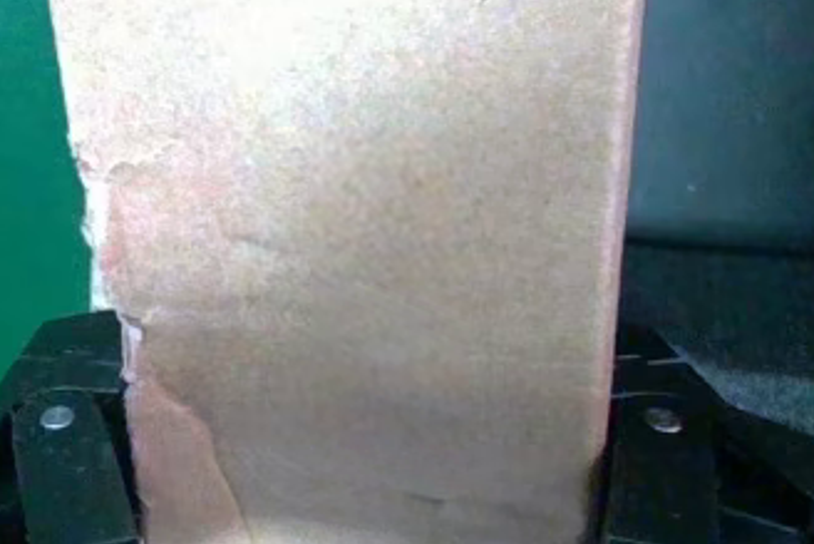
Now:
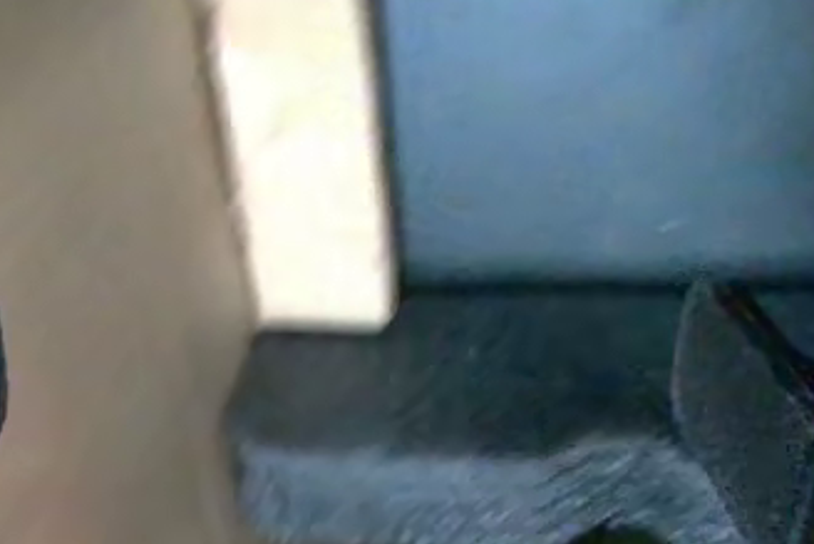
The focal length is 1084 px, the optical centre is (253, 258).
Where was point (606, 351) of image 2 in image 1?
[629, 288]
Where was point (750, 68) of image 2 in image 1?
[774, 57]
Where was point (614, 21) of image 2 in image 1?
[665, 4]
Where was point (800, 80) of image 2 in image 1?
[813, 71]
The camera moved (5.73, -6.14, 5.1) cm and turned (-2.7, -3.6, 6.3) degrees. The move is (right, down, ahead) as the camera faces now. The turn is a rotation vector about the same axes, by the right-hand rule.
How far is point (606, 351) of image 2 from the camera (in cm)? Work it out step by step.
Same point in image 1: (629, 288)
Lens distortion: small
Corrected for the turn = (629, 288) rotated by (2.7, 3.6, -6.3) degrees = (706, 191)
Parallax in y = 191 - 351 = -160 px
Pixels from centre = 191 - 258 = -67 px
Depth = (focal length * move down - pixels from centre * move ahead) / parallax = (1084 * (-6.14) - (-67) * 5.1) / (-160) = (-6655.76 - (-341.7)) / (-160) = -6314.06 / (-160) = 39.5 cm
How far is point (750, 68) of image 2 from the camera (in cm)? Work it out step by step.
Same point in image 1: (774, 57)
Lens distortion: small
Corrected for the turn = (774, 57) rotated by (2.7, 3.6, -6.3) degrees = (837, -66)
Parallax in y = -66 - 68 = -134 px
Pixels from centre = -66 - 258 = -324 px
Depth = (focal length * move down - pixels from centre * move ahead) / parallax = (1084 * (-6.14) - (-324) * 5.1) / (-134) = (-6655.76 - (-1652.4)) / (-134) = -5003.36 / (-134) = 37.3 cm
